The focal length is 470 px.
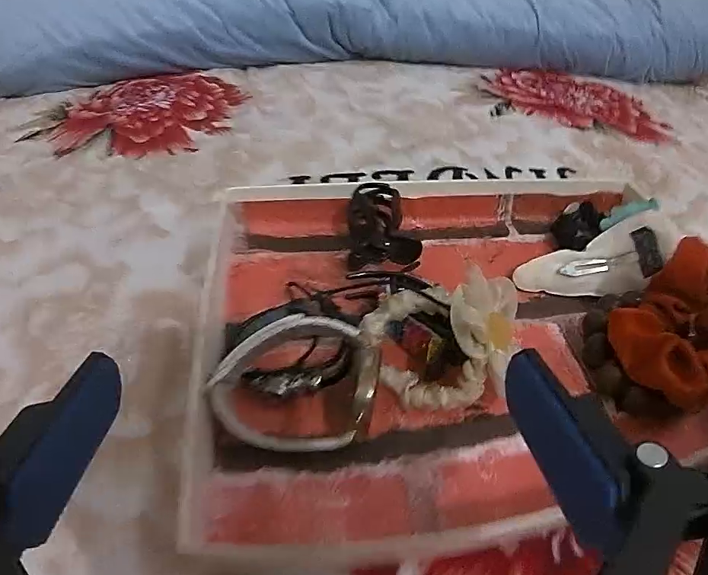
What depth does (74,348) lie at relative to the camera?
0.775ft

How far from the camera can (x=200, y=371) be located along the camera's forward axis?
0.200m

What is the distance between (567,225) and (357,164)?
191 mm

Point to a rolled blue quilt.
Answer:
(334, 22)

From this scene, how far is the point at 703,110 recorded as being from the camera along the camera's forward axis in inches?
24.38

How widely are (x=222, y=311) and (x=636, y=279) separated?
0.861 ft

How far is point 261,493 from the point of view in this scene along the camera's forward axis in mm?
189

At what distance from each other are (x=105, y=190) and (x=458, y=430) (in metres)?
0.342

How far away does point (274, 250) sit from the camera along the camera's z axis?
1.029 feet

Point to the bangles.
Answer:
(288, 380)

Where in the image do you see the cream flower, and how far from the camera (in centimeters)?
(483, 319), 20.8 centimeters

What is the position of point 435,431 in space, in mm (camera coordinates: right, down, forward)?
(40, 70, 218)

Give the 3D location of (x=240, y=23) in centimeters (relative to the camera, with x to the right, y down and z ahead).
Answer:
(-15.8, -37.5, 58.3)

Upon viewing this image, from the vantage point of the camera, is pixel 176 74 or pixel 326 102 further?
pixel 176 74

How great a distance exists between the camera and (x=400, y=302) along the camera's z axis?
23.2cm

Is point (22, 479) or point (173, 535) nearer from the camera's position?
point (22, 479)

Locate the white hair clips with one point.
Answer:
(578,262)

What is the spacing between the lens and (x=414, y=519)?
0.184 meters

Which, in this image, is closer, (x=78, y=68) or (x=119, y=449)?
(x=119, y=449)

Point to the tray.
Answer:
(201, 388)

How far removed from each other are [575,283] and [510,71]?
50.9 cm

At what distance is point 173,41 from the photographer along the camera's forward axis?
0.575 m

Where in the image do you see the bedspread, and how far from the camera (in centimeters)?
(7, 273), 27.8 centimeters
